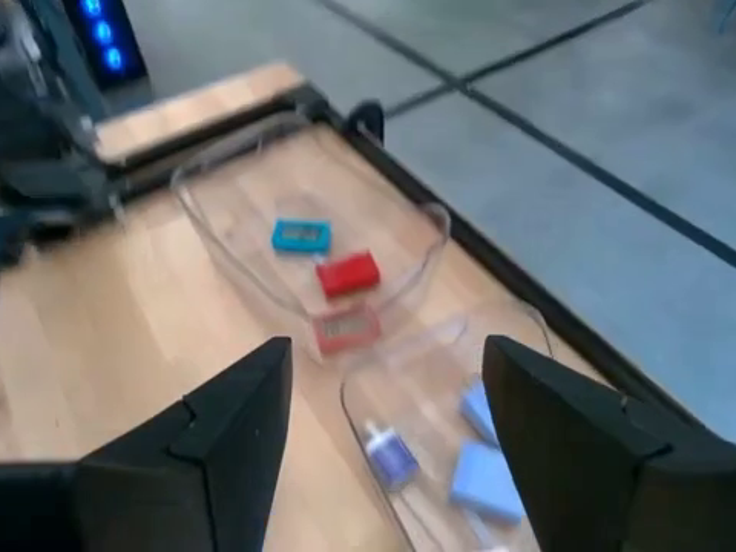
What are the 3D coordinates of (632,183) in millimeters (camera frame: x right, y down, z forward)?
(1009, -355, 1933)

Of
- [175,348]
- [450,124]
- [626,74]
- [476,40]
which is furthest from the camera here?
[476,40]

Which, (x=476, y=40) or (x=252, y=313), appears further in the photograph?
(x=476, y=40)

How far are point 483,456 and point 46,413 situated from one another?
0.396 m

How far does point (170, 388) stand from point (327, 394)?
0.150 meters

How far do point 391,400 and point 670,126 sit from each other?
2.250 meters

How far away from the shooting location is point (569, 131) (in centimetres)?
214.4

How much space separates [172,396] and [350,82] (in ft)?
7.234

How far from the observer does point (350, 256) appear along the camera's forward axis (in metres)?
0.543

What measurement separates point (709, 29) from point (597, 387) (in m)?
3.389

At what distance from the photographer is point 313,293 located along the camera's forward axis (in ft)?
1.759

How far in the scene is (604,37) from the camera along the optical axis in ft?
8.632

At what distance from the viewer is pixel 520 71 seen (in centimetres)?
244.4

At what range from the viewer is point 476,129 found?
2149mm

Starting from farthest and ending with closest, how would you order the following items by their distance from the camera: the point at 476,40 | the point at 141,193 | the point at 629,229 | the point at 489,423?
the point at 476,40 → the point at 629,229 → the point at 141,193 → the point at 489,423

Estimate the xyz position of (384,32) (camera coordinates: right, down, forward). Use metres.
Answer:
(0.086, -1.326, 2.701)

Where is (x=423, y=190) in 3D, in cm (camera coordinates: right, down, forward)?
(6.8, -10.5, 61.5)

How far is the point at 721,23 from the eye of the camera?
8.814ft

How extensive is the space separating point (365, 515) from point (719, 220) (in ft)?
6.312

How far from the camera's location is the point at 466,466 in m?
0.395

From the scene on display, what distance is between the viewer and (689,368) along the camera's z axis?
1.440m

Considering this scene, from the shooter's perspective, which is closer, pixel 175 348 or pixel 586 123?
pixel 175 348
